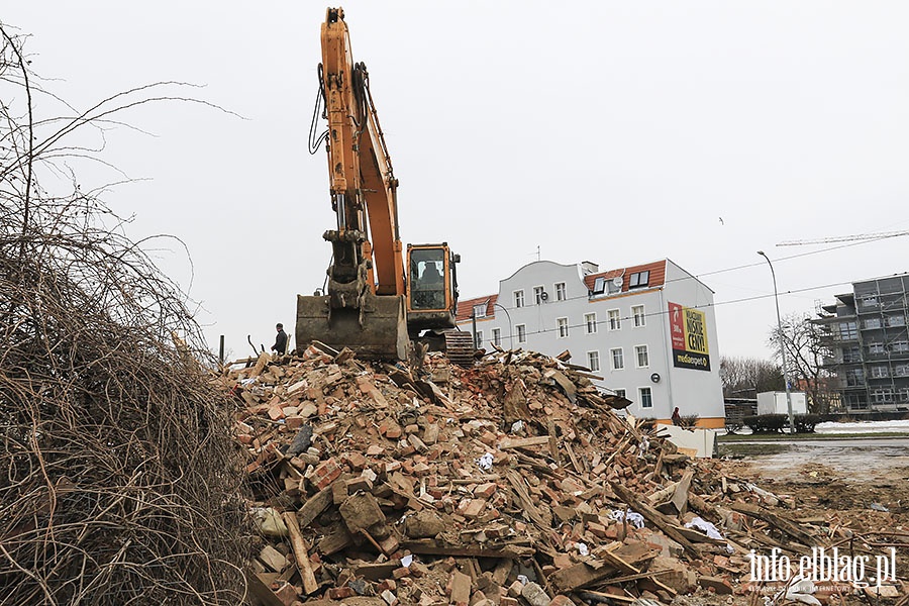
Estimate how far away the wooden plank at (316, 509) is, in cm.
515.2
